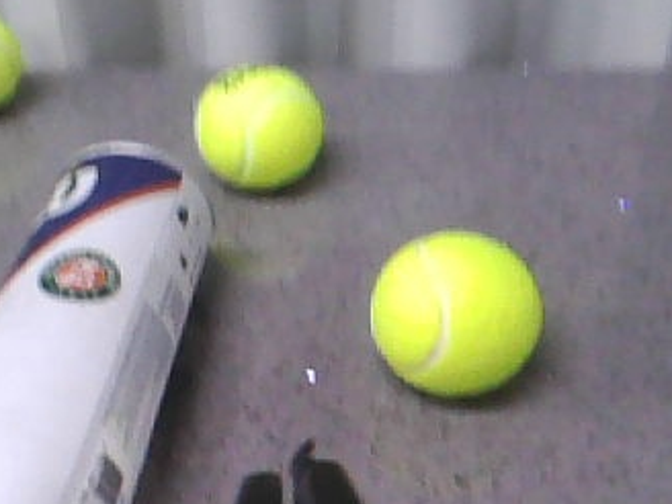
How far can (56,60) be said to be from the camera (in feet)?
2.192

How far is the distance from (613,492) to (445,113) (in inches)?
11.48

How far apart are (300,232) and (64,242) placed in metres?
0.154

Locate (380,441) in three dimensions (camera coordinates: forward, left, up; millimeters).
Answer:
(396, -17, -74)

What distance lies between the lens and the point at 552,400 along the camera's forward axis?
41.6cm

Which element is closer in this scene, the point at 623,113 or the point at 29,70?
the point at 623,113

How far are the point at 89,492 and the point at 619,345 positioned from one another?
24.3cm

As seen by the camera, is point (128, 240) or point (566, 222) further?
point (566, 222)

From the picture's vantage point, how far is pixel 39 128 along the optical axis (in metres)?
0.600

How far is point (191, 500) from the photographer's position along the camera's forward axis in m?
0.373

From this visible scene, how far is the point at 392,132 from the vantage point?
594 millimetres

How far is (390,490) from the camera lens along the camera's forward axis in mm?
377

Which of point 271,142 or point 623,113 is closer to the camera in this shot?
point 271,142

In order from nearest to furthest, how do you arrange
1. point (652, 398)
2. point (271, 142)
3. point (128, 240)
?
point (128, 240) < point (652, 398) < point (271, 142)

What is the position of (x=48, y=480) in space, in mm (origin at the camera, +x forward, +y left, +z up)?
(298, 86, -68)

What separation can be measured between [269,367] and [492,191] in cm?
17.8

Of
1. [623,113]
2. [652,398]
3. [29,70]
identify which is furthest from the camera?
[29,70]

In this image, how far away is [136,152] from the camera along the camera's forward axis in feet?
1.426

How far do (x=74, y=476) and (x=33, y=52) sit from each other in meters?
0.438

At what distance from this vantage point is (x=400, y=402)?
0.414 meters

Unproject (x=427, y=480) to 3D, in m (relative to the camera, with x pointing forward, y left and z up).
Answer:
(0.382, -0.034, -0.086)

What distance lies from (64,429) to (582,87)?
0.434m

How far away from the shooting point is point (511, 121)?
60.2 cm
